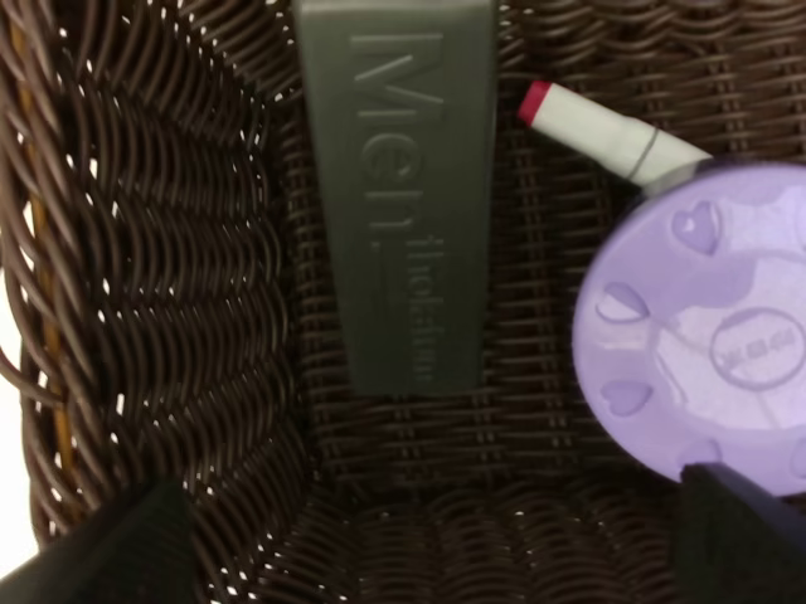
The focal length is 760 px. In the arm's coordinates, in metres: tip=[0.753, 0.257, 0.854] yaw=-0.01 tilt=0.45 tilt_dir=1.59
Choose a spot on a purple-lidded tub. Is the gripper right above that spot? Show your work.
Purple-lidded tub: at (689, 321)
Where the gripper would land: (423, 420)
Offset right in the picture ≈ 0.057 m
Offset up in the picture ≈ 0.029 m
Picture right, in the arm's axes = (cos(yaw), sin(yaw)) = (cos(-0.01), sin(-0.01)) = (1.000, -0.010)
Picture up, in the arm's axes = (-sin(yaw), cos(yaw)) = (0.010, 1.000)
Move = offset right × picture right + offset up × picture up = 0.057 × (1.000, -0.010) + 0.029 × (0.010, 1.000) = (0.057, 0.028) m
Goal = tip + move = (0.753, 0.257) + (0.057, 0.028) = (0.810, 0.285) m
Distance to move = √(0.057² + 0.028²) = 0.064 m
Lined up (within 0.02 m)? 0.064 ≥ 0.02, so no
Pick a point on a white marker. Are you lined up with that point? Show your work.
White marker: at (631, 147)
Where the gripper would land: (423, 420)
Offset right in the picture ≈ 0.058 m
Offset up in the picture ≈ 0.079 m
Picture right, in the arm's axes = (cos(yaw), sin(yaw)) = (cos(-0.01), sin(-0.01)) = (1.000, -0.010)
Picture up, in the arm's axes = (-sin(yaw), cos(yaw)) = (0.010, 1.000)
Move = offset right × picture right + offset up × picture up = 0.058 × (1.000, -0.010) + 0.079 × (0.010, 1.000) = (0.059, 0.078) m
Goal = tip + move = (0.753, 0.257) + (0.059, 0.078) = (0.812, 0.335) m
Distance to move = √(0.059² + 0.078²) = 0.098 m
Lined up (within 0.02 m)? 0.098 ≥ 0.02, so no
